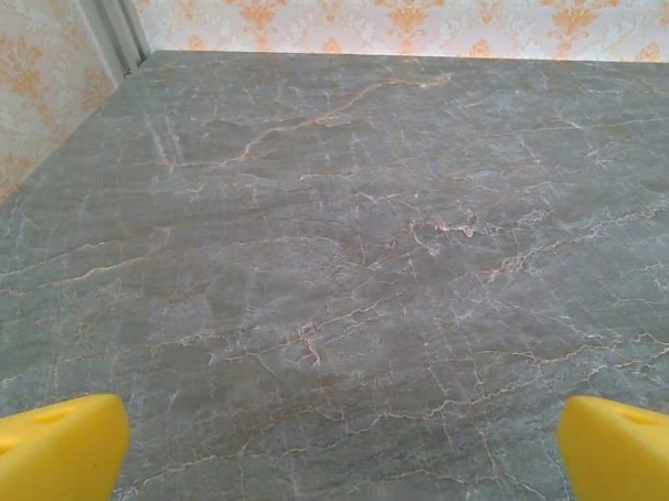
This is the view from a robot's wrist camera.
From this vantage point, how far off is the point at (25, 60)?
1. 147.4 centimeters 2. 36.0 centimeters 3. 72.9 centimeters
2
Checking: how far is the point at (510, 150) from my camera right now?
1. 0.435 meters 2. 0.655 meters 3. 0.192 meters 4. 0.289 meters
4
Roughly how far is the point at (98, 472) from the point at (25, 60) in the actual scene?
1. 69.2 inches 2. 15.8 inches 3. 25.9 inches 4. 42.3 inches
2
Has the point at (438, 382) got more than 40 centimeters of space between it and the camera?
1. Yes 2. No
2
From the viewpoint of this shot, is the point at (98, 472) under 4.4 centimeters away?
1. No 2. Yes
1
